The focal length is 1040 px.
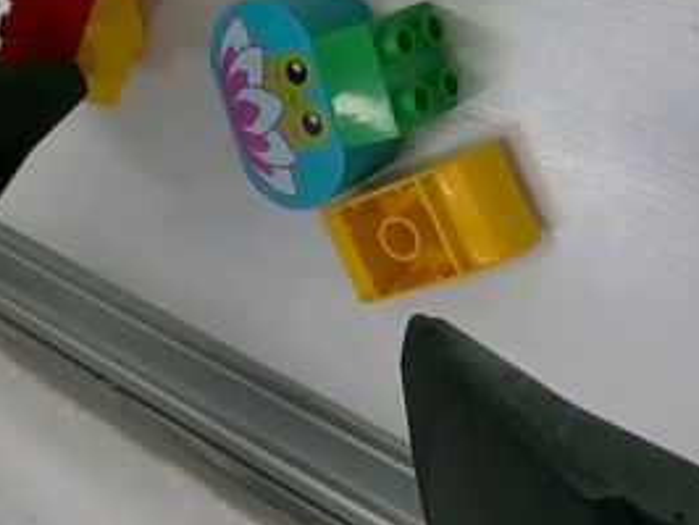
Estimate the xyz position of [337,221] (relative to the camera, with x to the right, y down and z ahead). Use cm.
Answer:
(-0.4, -1.2, 31.0)

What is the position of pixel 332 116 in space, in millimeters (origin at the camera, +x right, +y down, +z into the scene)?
(-5, -40, 284)

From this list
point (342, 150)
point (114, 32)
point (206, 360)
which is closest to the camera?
point (342, 150)

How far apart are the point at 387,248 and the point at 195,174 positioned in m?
0.094

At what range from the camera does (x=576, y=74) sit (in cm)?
27.6

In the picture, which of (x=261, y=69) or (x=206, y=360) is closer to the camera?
(x=261, y=69)

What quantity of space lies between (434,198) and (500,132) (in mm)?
26

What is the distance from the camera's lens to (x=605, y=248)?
0.952ft

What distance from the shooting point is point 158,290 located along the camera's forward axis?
1.309 feet

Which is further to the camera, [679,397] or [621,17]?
[679,397]

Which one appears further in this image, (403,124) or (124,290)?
(124,290)

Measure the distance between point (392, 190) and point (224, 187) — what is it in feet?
0.260

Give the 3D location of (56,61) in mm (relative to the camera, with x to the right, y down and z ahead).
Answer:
(-92, -63, 312)

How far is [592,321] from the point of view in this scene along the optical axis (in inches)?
11.84

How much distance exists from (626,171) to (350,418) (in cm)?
13.9

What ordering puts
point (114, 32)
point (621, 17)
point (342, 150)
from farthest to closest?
point (114, 32), point (342, 150), point (621, 17)

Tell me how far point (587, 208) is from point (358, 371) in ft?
0.342

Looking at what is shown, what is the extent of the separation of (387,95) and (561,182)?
0.177ft

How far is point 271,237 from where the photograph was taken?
0.356 m

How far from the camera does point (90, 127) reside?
38.7 cm

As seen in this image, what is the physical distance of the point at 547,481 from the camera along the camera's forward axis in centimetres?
9.4

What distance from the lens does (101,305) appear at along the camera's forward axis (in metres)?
0.435

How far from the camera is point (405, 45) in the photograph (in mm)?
275
